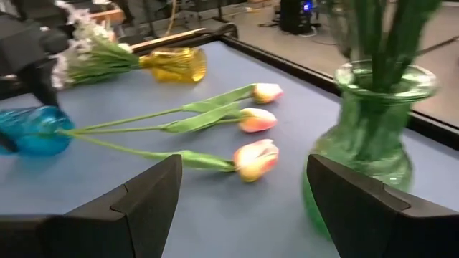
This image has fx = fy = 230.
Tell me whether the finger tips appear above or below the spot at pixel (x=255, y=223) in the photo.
Above
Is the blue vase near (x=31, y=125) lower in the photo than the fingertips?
No
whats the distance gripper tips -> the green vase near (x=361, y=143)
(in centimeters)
7.6 centimeters
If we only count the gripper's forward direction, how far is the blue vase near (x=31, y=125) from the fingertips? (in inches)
6.3 inches
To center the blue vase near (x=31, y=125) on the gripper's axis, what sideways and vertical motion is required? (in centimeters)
Left by 24.3 centimeters / down by 3.8 centimeters
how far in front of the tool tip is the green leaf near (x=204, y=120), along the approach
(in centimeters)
19.8 centimeters
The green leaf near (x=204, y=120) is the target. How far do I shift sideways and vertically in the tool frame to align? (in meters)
Left by 0.042 meters / down by 0.046 meters
